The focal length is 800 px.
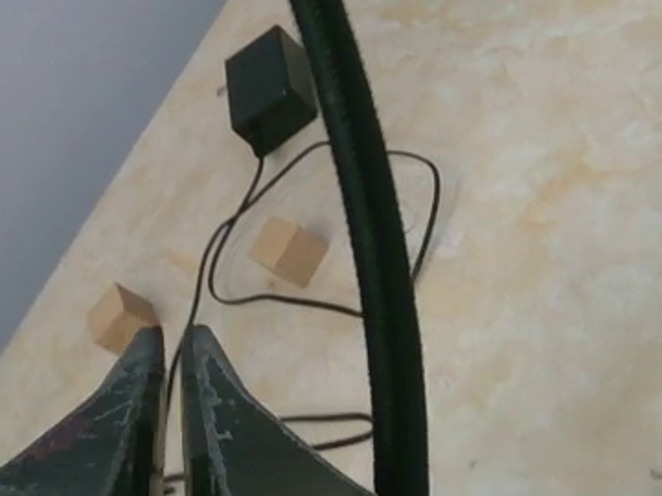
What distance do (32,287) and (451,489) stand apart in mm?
460

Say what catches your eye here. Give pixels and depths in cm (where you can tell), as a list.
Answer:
- black power adapter (269, 87): 47.3 cm
- thick cable (355, 153)
- thin black wire (210, 254)

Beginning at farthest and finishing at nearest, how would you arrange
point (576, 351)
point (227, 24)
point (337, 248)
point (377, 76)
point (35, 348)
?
point (227, 24), point (35, 348), point (377, 76), point (337, 248), point (576, 351)

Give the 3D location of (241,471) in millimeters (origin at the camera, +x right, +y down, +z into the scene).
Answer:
(-9, 23, 81)

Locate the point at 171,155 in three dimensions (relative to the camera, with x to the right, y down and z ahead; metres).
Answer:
(-0.116, -0.068, 0.570)

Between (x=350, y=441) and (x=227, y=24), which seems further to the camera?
(x=227, y=24)

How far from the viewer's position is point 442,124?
0.411 metres

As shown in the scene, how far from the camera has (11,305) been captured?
0.649 metres

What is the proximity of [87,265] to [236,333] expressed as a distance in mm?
194

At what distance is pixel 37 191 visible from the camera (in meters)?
0.638

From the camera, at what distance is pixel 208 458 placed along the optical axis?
0.084m

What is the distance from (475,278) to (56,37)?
425 millimetres

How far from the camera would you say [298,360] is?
0.392 metres

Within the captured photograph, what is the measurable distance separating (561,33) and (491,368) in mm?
166

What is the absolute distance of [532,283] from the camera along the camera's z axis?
0.333 meters

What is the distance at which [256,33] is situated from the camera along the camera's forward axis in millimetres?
579

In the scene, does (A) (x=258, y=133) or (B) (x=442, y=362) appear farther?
(A) (x=258, y=133)

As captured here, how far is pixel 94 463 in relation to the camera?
8.1 cm
